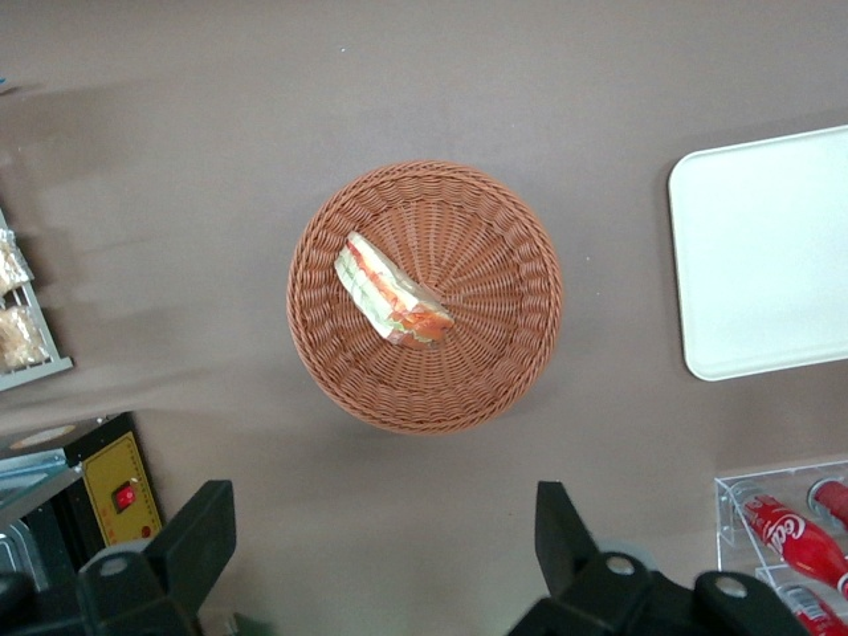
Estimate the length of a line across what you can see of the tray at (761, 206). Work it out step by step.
Real size ≈ 26.5 cm
Opposite edges: (756, 142), (778, 369)
Size in pixels = √((778 − 756)² + (369 − 142)²) = 228 px
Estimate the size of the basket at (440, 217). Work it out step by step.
Real size ≈ 29.1 cm
Opposite edges: (288, 298), (562, 298)
Size in pixels = 562 − 288 = 274 px
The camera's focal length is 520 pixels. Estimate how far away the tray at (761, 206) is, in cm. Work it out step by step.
Distance = focal length × real size ÷ size in pixels = 520 × 26.5 ÷ 228 = 60.4 cm
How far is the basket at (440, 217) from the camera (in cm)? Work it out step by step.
Distance = focal length × real size ÷ size in pixels = 520 × 29.1 ÷ 274 = 55.2 cm
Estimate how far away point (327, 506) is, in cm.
64.5
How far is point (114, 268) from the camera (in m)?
0.599
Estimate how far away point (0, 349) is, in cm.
58.0
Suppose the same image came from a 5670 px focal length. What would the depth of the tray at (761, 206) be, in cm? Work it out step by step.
Distance = focal length × real size ÷ size in pixels = 5670 × 26.5 ÷ 228 = 659.0 cm
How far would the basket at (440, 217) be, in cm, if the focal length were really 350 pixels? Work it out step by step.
Distance = focal length × real size ÷ size in pixels = 350 × 29.1 ÷ 274 = 37.2 cm
